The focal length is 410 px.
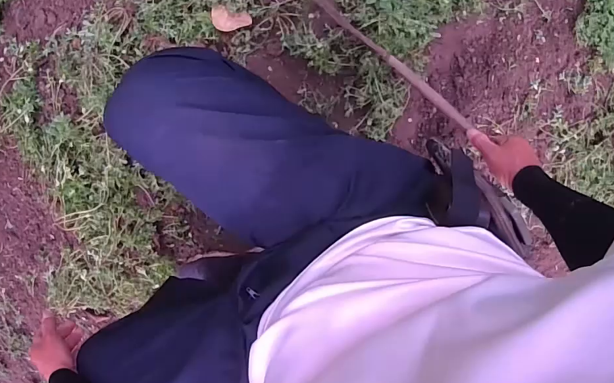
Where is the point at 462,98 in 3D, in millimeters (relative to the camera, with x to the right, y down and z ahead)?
(312, -198, 769)

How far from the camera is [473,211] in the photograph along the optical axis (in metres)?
0.38

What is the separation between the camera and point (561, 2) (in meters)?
0.74

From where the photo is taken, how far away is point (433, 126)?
0.82 metres

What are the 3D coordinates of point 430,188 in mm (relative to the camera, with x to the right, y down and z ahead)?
(143, -5, 456)

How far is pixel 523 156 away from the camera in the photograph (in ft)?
1.75

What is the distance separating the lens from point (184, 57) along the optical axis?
1.251 feet

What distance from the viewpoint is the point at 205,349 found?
481 mm

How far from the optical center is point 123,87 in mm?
380

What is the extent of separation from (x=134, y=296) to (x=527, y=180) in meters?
0.85

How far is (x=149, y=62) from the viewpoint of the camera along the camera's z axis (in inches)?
14.90

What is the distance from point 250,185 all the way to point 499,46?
0.66m

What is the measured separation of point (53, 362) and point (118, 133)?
333 millimetres

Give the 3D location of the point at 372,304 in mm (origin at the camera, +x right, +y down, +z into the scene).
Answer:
(49, 86, 297)

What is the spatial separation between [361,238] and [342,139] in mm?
109

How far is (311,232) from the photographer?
0.41m
